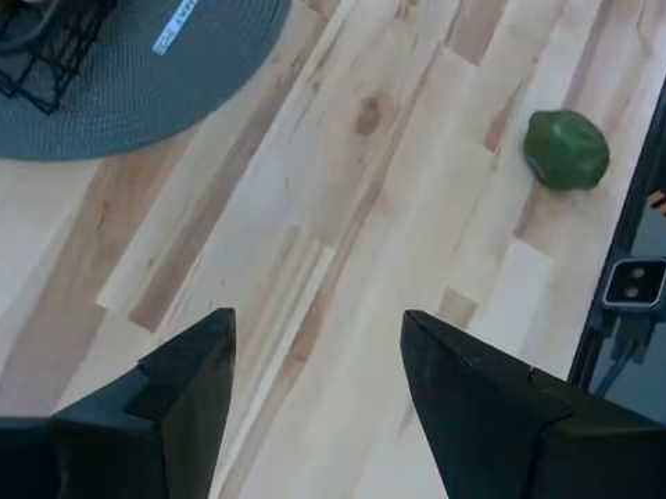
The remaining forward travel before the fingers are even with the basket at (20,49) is 10 centimeters.
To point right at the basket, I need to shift 12 centimeters to the left and 7 centimeters up.
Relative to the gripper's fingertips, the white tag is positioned 9 centimeters to the left, 10 centimeters up and 27 centimeters forward.
